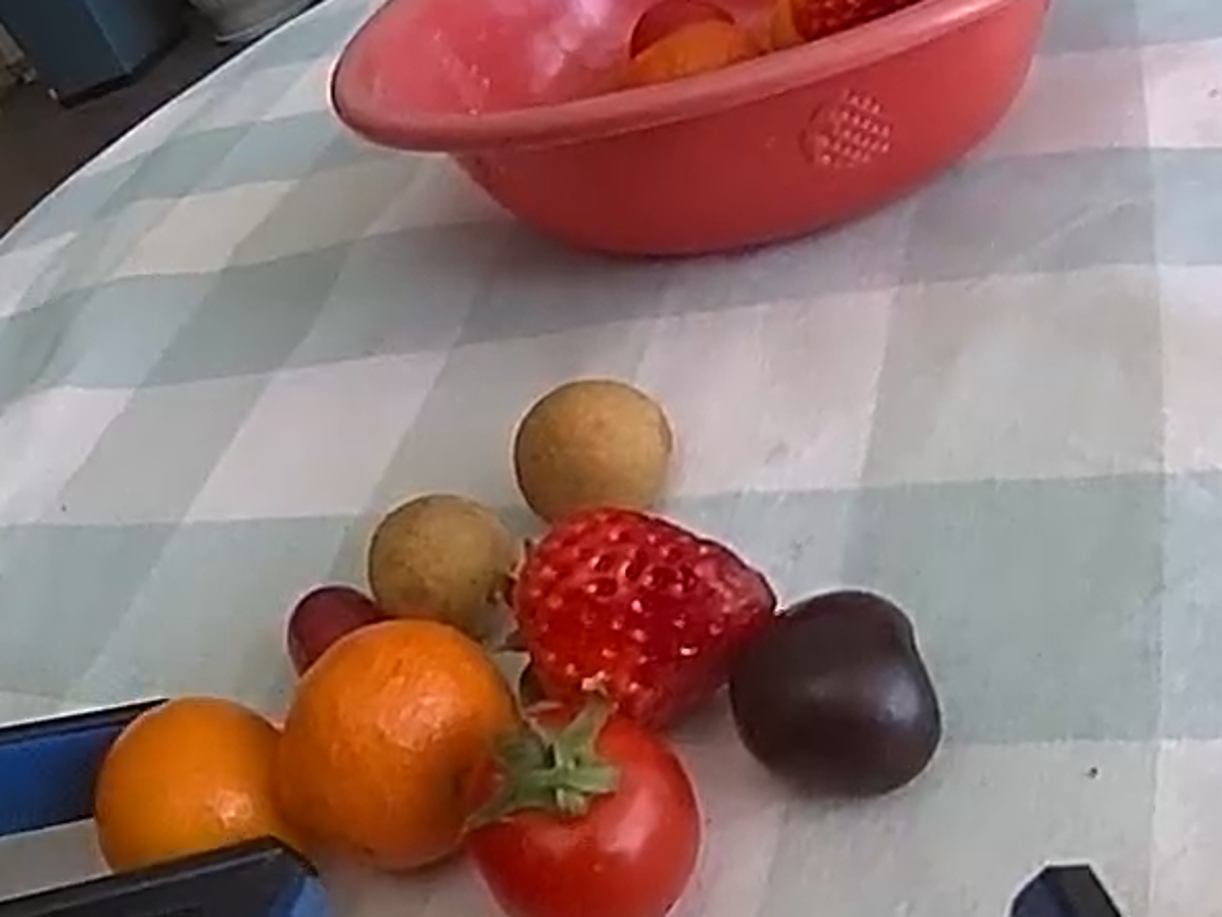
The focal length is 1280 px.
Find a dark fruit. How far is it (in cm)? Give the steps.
Location: (838, 699)
Edge pixels: (797, 603), (868, 794)
Size in the image = sqrt((868 - 797)^2 + (794 - 603)^2) = 204 px
Actual size: about 2.8 cm
Depth = focal length * actual size / size in the image = 1280 * 2.8 / 204 = 17.6 cm
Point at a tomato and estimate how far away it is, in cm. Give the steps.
Location: (582, 830)
Edge pixels: (487, 778), (688, 878)
Size in the image = sqrt((688 - 487)^2 + (878 - 778)^2) = 225 px
Actual size: about 2.9 cm
Depth = focal length * actual size / size in the image = 1280 * 2.9 / 225 = 16.5 cm
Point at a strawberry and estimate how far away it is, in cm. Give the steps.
Location: (630, 606)
Edge pixels: (522, 568), (729, 660)
Size in the image = sqrt((729 - 522)^2 + (660 - 568)^2) = 227 px
Actual size: about 3.3 cm
Depth = focal length * actual size / size in the image = 1280 * 3.3 / 227 = 18.6 cm
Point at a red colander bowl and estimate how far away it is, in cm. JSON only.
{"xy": [491, 61], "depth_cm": 34.1}
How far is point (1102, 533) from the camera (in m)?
0.20
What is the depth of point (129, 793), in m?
0.19
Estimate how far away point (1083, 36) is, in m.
0.31
